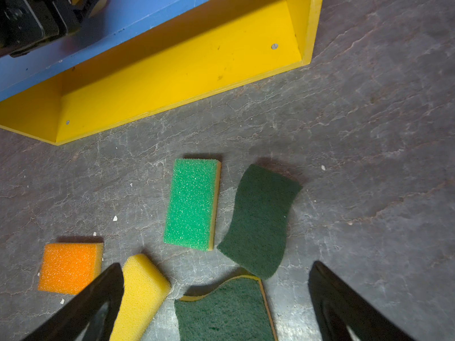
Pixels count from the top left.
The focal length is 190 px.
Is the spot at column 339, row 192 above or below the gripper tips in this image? above
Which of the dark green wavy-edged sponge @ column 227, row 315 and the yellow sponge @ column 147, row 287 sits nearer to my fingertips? dark green wavy-edged sponge
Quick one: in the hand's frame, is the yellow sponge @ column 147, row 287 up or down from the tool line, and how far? 15.9 cm down
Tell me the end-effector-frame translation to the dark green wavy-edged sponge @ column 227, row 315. 1.7 cm to the right, 15.1 cm down and 6.0 cm forward
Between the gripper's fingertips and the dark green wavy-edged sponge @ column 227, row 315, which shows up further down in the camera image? the dark green wavy-edged sponge @ column 227, row 315
